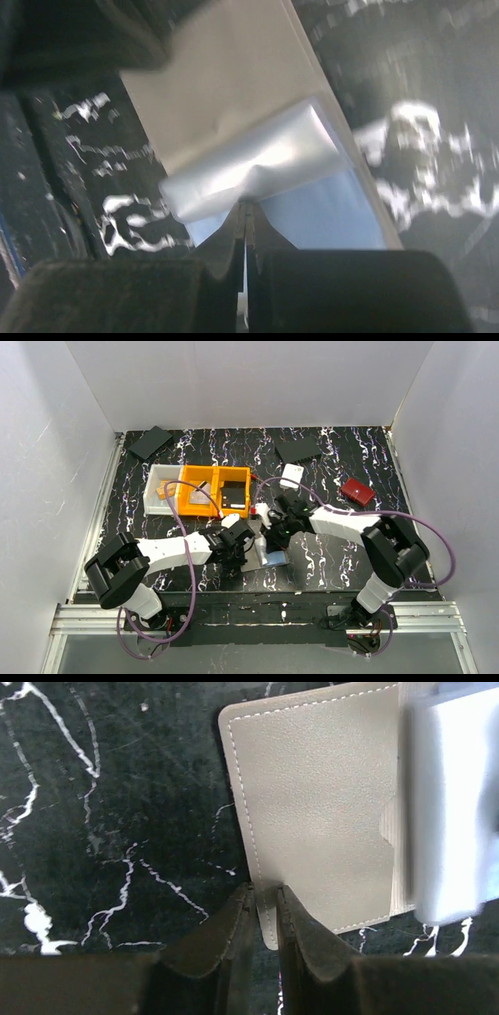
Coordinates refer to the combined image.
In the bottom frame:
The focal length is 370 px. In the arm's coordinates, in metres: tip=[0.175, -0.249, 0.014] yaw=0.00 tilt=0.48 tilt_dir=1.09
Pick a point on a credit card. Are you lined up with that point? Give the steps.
Credit card: pixel (456, 801)
Going straight down, the gripper lands at: (263, 889)
Offset right in the picture ≈ 0.068 m
Offset up in the picture ≈ 0.039 m
Picture right, in the arm's axes = (cos(yaw), sin(yaw)) = (cos(0.00), sin(0.00)) = (1.000, 0.000)
Picture up, in the arm's axes = (-sin(yaw), cos(yaw)) = (0.000, 1.000)
Move = offset right × picture right + offset up × picture up = 0.068 × (1.000, 0.000) + 0.039 × (0.000, 1.000) = (0.068, 0.039) m
Goal = tip + move = (0.175, -0.249) + (0.068, 0.039) = (0.243, -0.210) m
Distance to move = √(0.068² + 0.039²) = 0.078 m
Lined up (within 0.02 m)? 0.078 ≥ 0.02, so no
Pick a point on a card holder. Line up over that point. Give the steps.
Card holder: pixel (317, 802)
Going straight down, the gripper lands at: (263, 889)
Offset right in the picture ≈ 0.021 m
Offset up in the picture ≈ 0.036 m
Picture right, in the arm's axes = (cos(yaw), sin(yaw)) = (cos(0.00), sin(0.00)) = (1.000, 0.000)
Picture up, in the arm's axes = (-sin(yaw), cos(yaw)) = (0.000, 1.000)
Move = offset right × picture right + offset up × picture up = 0.021 × (1.000, 0.000) + 0.036 × (0.000, 1.000) = (0.021, 0.036) m
Goal = tip + move = (0.175, -0.249) + (0.021, 0.036) = (0.196, -0.213) m
Distance to move = √(0.021² + 0.036²) = 0.042 m
Lined up already (within 0.02 m)? 0.042 ≥ 0.02, so no
